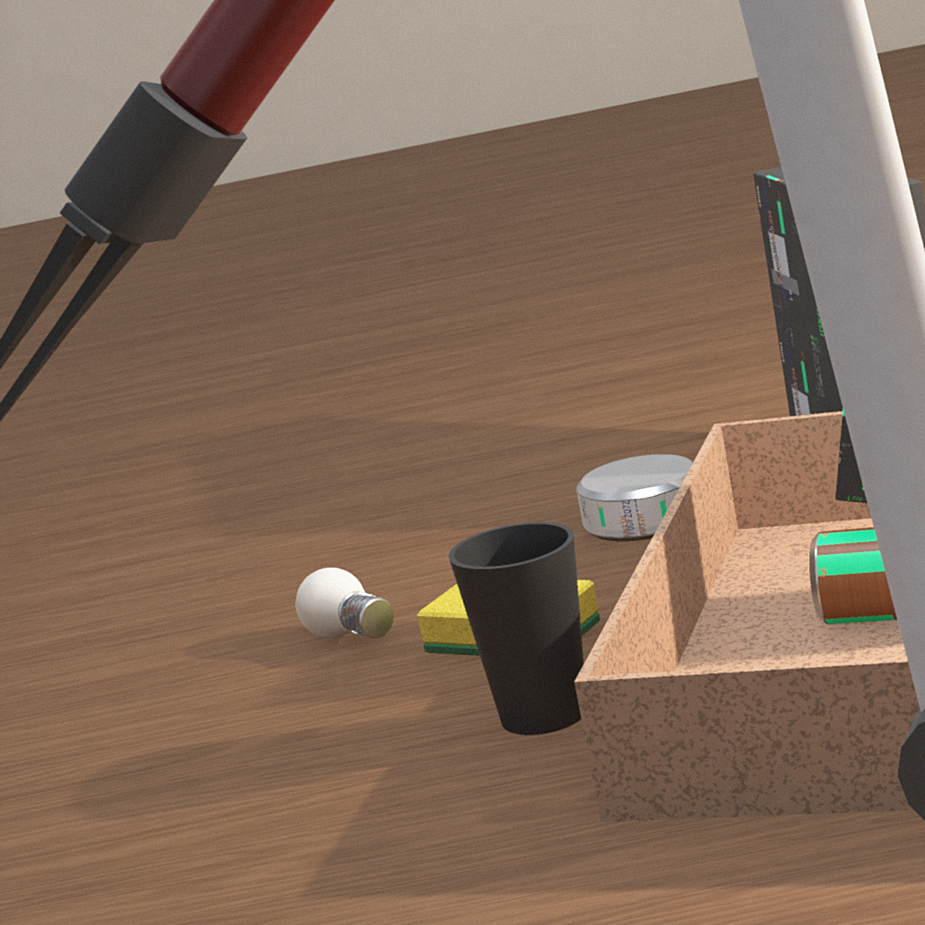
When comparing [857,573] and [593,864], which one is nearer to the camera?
[593,864]

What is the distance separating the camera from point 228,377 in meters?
2.088

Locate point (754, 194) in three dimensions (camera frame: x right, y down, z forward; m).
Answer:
(0.351, -0.322, 2.492)

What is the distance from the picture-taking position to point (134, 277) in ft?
9.068

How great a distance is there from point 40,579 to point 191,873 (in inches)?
22.17

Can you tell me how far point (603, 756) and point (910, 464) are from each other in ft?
1.076

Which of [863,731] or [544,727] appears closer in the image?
[863,731]

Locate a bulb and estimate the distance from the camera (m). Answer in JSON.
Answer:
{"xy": [340, 606], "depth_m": 1.288}

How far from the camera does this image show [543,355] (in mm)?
1928

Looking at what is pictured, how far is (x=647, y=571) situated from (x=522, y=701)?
0.098 metres

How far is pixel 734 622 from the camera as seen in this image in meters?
1.213

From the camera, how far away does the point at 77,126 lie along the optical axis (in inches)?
135.89

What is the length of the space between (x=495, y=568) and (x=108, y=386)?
3.767 feet

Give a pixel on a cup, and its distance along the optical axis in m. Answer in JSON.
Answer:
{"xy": [524, 621], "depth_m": 1.095}

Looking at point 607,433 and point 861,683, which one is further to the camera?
point 607,433

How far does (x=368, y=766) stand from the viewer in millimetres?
1124

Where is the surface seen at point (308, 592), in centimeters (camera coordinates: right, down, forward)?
(-9.7, 8.2, 130.3)

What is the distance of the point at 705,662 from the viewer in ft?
3.820

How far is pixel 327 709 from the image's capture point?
1.212 metres
